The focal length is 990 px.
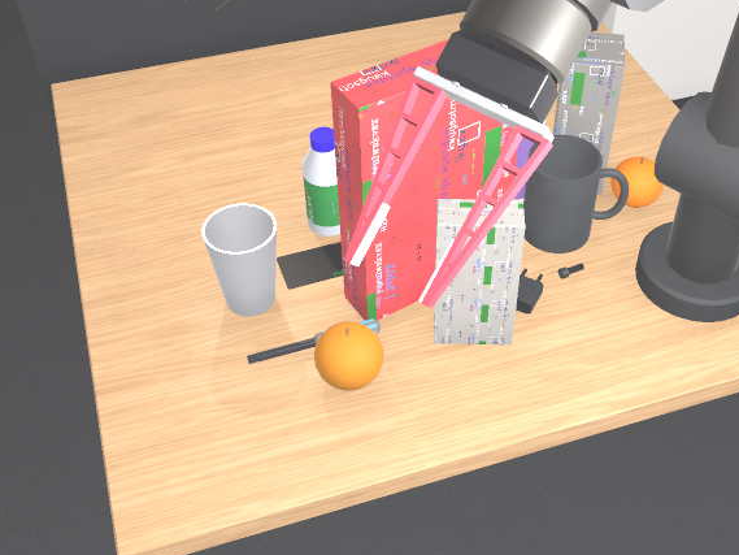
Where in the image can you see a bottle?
(321, 183)

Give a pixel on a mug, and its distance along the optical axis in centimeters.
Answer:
[566, 200], 108.8 centimeters

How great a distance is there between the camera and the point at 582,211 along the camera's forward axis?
3.628 ft

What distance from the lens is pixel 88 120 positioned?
1349mm

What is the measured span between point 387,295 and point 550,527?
87.8 centimetres

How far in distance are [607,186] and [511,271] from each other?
1.054ft

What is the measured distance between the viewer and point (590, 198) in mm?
1099

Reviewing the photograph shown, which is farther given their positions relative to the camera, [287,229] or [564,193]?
[287,229]

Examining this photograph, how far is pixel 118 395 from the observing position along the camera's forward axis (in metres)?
1.021

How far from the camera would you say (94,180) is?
1261 mm

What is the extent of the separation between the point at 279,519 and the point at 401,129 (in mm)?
456

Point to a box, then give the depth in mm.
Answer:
[482,278], 981 mm

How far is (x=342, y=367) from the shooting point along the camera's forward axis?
973mm

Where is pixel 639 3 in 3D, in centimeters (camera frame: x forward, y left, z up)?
(58.6, -16.3, 16.5)

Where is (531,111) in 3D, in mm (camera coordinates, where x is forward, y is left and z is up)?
(579, -96, 98)

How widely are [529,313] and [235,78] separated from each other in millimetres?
589

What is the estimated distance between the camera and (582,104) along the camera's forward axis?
112.5 centimetres

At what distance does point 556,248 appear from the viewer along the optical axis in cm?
114.2

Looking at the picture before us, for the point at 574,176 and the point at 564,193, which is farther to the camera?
the point at 574,176

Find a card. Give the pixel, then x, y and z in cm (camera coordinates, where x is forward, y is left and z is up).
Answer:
(312, 265), at (114.2, 6.6, 1.3)
